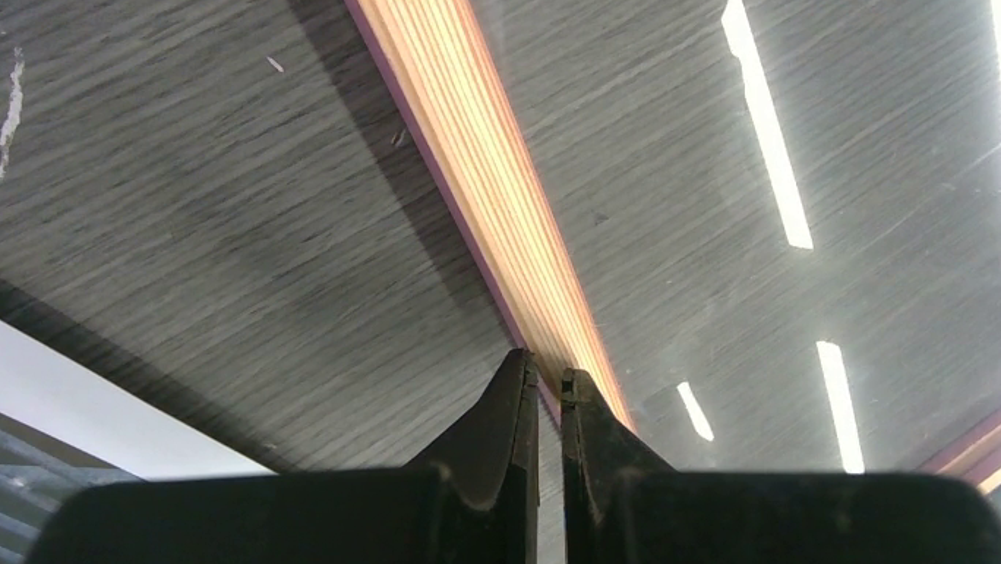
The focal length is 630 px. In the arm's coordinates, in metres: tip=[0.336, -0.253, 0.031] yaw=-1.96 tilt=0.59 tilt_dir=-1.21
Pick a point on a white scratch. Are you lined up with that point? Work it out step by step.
White scratch: pixel (18, 71)
Going straight down, the gripper lands at: (524, 341)
Offset right in the image ≈ -0.083 m
Offset up in the image ≈ 0.072 m
Image right, in the arm's axes = (cos(yaw), sin(yaw)) = (cos(-1.96), sin(-1.96)) = (-0.379, -0.925)
Image up, in the arm's axes = (-sin(yaw), cos(yaw)) = (0.925, -0.379)
Move = offset right × image right + offset up × image up = -0.083 × (-0.379, -0.925) + 0.072 × (0.925, -0.379) = (0.098, 0.049) m
New position = tip + move = (0.336, -0.253) + (0.098, 0.049) = (0.434, -0.204) m
Distance to move = √(0.098² + 0.049²) = 0.110 m
Lined up (within 0.02 m)? 0.110 ≥ 0.02, so no
